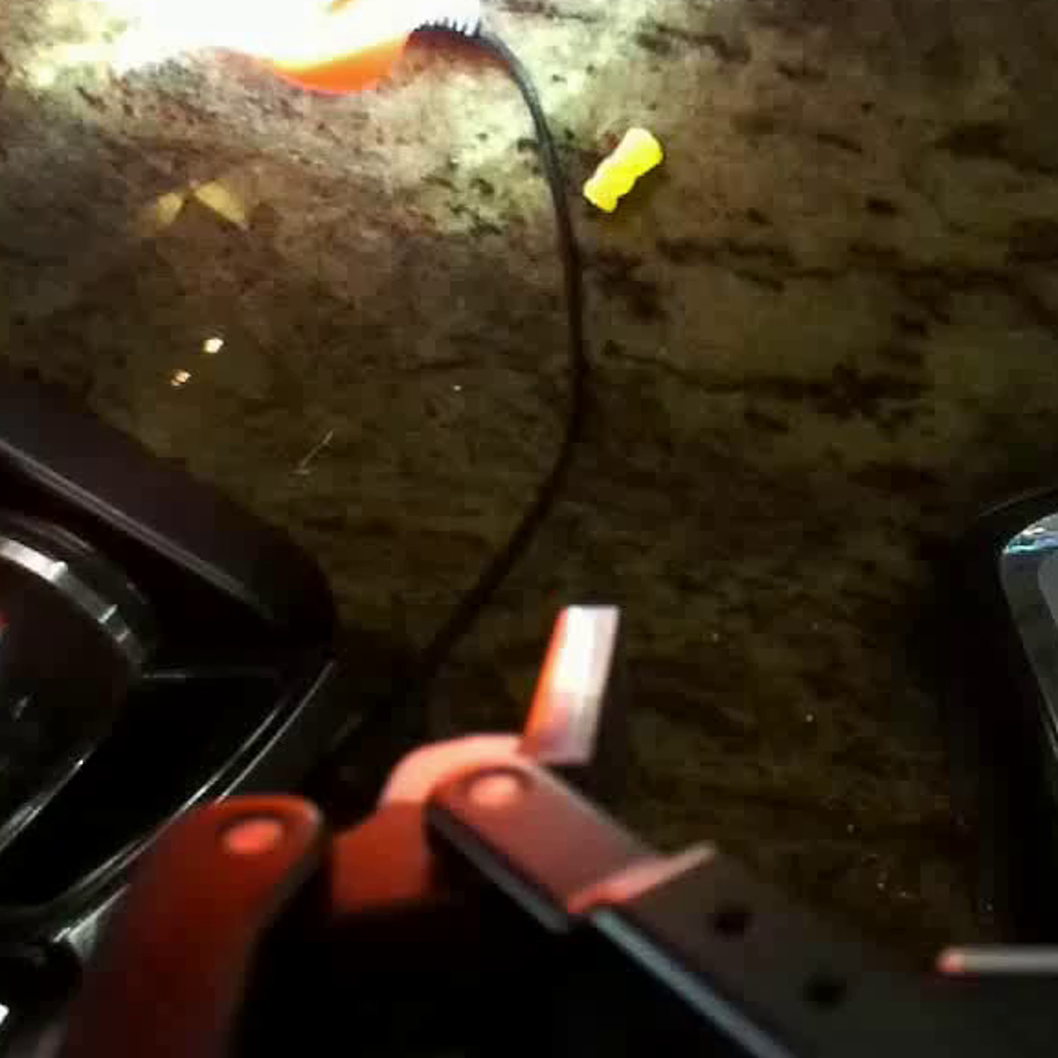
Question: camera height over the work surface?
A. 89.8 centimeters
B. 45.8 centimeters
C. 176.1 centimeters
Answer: B. 45.8 centimeters

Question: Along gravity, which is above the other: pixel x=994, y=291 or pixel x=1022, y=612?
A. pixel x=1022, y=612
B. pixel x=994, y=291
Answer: A. pixel x=1022, y=612

